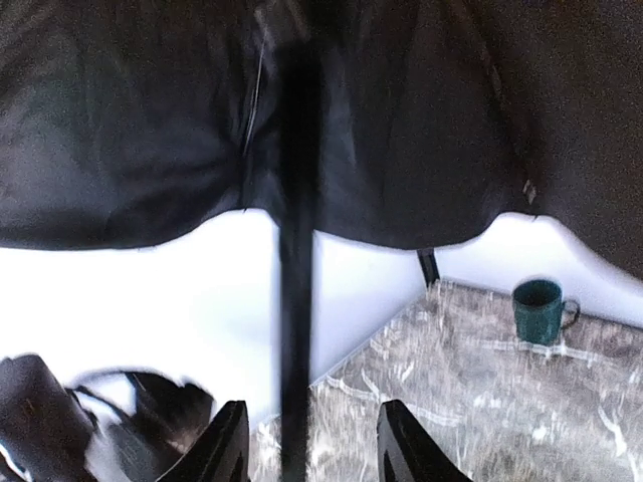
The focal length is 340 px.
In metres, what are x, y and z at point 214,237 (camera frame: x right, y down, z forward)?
(-0.164, -0.007, 0.561)

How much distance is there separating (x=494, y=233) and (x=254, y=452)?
1.980 ft

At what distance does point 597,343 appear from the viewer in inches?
16.01

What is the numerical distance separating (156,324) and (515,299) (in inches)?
23.57

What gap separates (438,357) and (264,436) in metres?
0.345

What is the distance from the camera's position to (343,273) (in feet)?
2.304

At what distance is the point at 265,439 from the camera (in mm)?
546

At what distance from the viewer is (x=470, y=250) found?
26.84 inches

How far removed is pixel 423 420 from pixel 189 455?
1.636ft

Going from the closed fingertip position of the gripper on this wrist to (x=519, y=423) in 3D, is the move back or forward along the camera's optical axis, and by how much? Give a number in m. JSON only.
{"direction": "forward", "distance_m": 0.282}

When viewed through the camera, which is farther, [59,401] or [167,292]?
[167,292]

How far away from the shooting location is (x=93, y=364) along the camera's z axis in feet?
1.531

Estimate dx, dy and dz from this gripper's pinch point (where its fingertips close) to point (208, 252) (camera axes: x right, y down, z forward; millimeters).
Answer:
(-174, -34, 464)

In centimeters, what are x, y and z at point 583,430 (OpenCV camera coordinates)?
(35.8, 24.9, 30.9)

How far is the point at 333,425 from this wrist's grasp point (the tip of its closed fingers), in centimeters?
50.3

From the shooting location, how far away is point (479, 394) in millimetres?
456

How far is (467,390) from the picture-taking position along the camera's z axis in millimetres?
473

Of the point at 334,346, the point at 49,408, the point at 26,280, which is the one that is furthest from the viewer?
the point at 334,346

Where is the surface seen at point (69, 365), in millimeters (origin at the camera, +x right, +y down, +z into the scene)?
(-400, 203, 446)

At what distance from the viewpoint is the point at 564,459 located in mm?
292

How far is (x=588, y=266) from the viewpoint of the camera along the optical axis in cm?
44.6

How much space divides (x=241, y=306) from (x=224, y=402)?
0.623 ft

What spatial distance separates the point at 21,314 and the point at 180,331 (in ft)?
0.910

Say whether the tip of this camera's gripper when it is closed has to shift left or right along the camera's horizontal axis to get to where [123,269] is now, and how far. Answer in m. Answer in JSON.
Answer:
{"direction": "left", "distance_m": 0.299}

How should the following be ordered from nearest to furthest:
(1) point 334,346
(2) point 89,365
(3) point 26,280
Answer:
(3) point 26,280
(2) point 89,365
(1) point 334,346

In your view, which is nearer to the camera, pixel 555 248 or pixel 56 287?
pixel 56 287

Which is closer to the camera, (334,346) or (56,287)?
(56,287)
